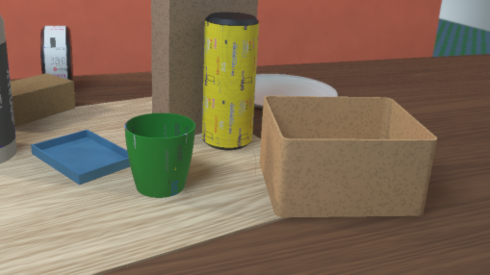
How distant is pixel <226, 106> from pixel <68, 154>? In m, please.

about 0.159 m

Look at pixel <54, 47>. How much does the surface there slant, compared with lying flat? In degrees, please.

about 57 deg

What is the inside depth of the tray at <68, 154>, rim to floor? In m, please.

about 0.008 m

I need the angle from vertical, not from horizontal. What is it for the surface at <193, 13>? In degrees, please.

about 0 deg

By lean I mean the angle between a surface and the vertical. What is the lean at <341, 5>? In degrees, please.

about 0 deg

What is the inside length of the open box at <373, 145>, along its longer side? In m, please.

about 0.122 m

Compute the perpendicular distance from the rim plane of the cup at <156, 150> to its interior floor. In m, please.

about 0.049 m

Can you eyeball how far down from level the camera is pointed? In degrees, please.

about 23 deg

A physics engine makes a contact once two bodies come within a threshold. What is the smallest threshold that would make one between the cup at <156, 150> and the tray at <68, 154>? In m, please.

about 0.024 m

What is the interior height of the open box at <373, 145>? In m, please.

about 0.066 m

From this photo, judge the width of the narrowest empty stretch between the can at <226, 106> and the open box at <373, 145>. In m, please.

about 0.030 m

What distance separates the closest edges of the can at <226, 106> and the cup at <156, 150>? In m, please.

about 0.062 m

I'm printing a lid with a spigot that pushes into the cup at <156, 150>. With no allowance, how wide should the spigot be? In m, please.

about 0.056 m

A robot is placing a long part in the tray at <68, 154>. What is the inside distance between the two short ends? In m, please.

about 0.082 m

